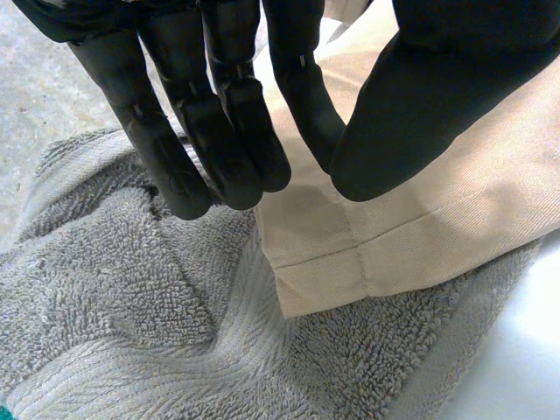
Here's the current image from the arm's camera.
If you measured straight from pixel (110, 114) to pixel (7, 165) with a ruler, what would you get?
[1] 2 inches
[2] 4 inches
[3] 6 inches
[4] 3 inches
[3] 6 inches
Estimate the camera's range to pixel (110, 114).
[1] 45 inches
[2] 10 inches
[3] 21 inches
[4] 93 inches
[3] 21 inches
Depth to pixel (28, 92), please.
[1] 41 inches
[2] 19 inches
[2] 19 inches
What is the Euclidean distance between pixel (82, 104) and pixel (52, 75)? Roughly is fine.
2 inches
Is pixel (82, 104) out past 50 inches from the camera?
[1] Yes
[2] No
[2] No
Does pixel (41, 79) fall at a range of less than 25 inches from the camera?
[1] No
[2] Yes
[2] Yes
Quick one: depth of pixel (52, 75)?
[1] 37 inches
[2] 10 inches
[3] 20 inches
[3] 20 inches
